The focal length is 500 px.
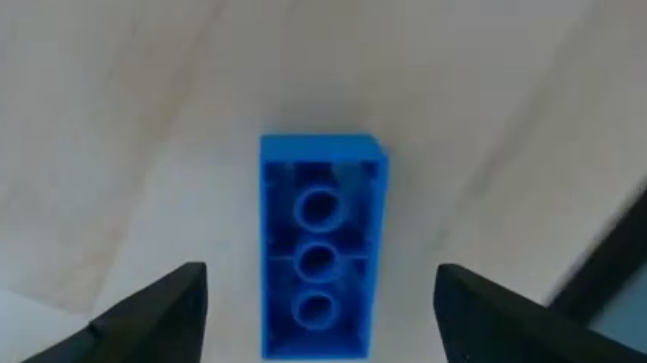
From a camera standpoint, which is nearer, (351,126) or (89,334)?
(89,334)

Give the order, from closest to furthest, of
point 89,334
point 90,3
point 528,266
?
point 89,334, point 90,3, point 528,266

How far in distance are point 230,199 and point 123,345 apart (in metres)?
0.099

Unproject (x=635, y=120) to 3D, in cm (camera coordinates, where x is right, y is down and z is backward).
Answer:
(10.2, -2.0, -17.3)

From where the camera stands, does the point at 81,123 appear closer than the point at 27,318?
Yes

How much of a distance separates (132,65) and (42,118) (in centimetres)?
3.2

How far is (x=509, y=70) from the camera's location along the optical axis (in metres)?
0.160

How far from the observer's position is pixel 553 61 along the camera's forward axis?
6.34 inches

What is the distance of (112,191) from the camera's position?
15.6cm

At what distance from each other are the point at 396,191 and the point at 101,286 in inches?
4.18

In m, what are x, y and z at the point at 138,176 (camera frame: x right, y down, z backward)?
(-0.058, -0.002, -0.155)

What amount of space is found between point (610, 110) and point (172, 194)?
0.144 meters

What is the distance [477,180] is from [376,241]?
4.9 cm

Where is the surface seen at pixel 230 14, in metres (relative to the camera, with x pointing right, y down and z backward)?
(-0.027, -0.047, -0.142)

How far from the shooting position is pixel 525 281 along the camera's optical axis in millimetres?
192

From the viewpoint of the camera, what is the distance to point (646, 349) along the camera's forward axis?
0.209 m

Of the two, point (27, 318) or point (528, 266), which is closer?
point (27, 318)

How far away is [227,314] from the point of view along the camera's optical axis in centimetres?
17.9

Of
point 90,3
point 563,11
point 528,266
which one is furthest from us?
point 528,266

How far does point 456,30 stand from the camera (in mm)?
153

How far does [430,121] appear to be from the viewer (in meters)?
0.163

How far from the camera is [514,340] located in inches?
3.16

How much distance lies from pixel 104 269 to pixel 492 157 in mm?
135
